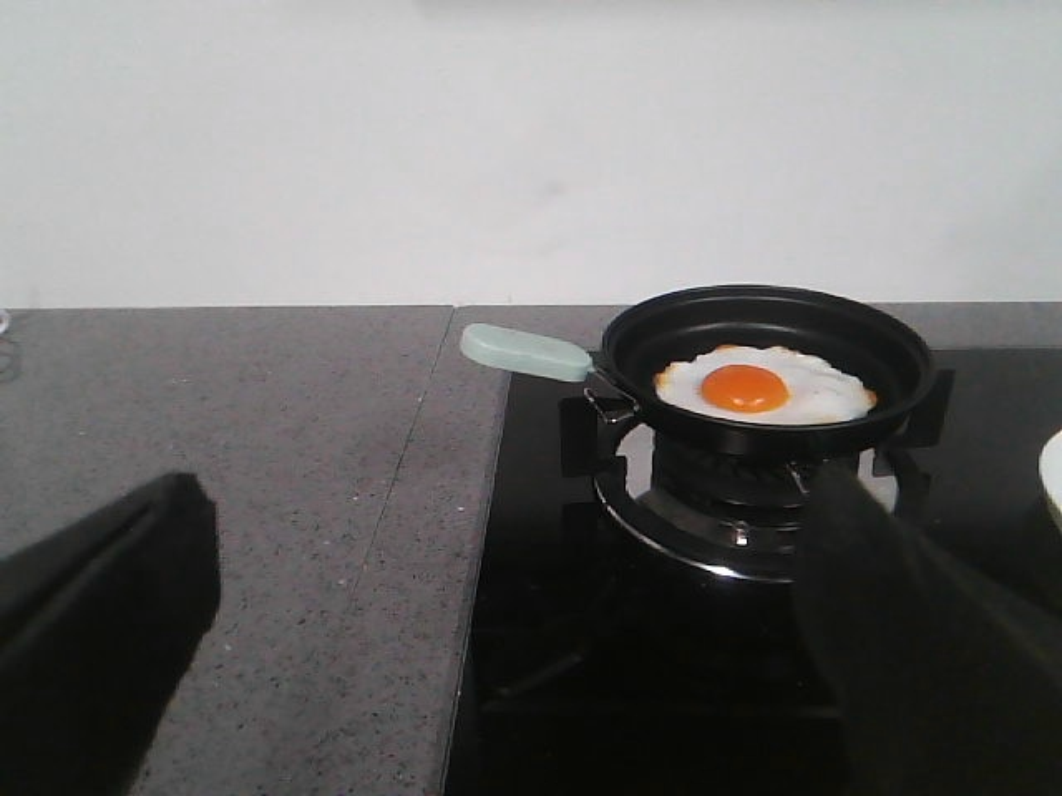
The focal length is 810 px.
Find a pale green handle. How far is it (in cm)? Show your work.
Location: (495, 347)
Edge pixels: (462, 340), (592, 366)
Apparent size = sqrt((592 - 462)^2 + (366 - 340)^2) = 133 px
True size ≈ 6.4 cm
Distance = focal length * true size / apparent size = 810 * 6.4 / 133 = 39.0 cm
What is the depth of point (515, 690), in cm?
34.0
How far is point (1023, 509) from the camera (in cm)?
43.9
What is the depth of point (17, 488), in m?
0.491
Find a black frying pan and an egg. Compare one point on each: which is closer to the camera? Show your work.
Black frying pan: pixel (684, 324), depth ≈ 49.7 cm
Egg: pixel (775, 385), depth ≈ 41.3 cm
Depths: 41.3 < 49.7
Closer: egg
